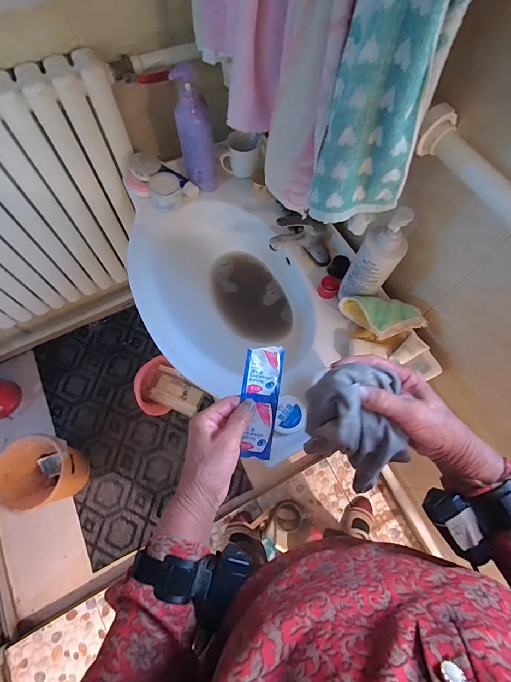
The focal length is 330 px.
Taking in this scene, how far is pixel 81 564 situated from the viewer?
123.9cm

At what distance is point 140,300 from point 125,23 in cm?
61.3

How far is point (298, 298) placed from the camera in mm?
845

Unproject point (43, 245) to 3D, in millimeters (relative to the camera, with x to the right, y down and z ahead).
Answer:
(-640, -288, 1006)

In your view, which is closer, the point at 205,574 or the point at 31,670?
the point at 205,574

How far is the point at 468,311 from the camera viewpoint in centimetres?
60.3

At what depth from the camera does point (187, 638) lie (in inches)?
11.91

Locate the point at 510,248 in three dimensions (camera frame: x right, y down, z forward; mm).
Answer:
(366, -133, 477)

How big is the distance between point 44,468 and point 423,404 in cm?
145.9

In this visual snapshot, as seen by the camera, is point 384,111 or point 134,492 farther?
point 134,492

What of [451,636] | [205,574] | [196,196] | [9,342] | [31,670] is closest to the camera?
[451,636]

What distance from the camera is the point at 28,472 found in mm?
1246

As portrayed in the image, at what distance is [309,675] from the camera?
0.670 ft

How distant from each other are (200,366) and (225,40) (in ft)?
1.895

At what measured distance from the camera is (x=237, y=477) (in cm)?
132.6

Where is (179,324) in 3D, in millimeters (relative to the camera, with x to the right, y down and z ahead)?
(-172, -38, 758)

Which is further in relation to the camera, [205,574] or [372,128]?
[372,128]

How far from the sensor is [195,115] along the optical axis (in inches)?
28.56

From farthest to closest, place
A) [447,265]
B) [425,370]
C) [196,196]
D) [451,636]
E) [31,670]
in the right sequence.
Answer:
[31,670] → [196,196] → [425,370] → [447,265] → [451,636]

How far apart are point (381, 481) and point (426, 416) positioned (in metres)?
1.106

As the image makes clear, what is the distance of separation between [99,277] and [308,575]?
47.11 inches

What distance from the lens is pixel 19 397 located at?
1.517 meters

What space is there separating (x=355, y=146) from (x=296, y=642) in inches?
19.51
